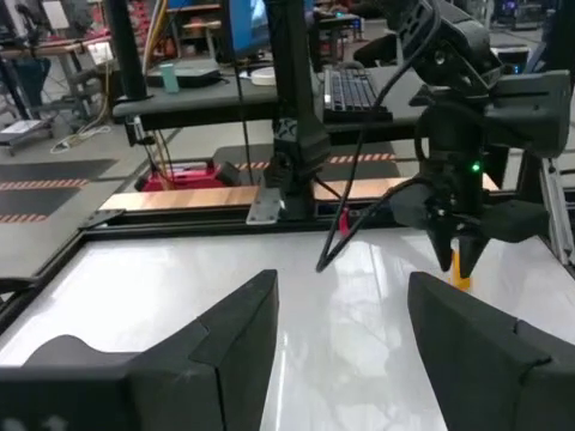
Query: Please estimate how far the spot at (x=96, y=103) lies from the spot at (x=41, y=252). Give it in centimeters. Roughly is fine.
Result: 270 cm.
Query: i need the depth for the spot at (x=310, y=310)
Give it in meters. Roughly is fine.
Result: 0.48 m.
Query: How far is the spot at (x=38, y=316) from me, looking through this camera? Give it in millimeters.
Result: 525 mm.
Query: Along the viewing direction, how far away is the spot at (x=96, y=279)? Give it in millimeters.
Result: 580 mm.
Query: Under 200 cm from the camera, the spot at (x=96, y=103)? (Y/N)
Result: N.
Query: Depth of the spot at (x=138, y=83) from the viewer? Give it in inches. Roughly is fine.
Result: 34 in.
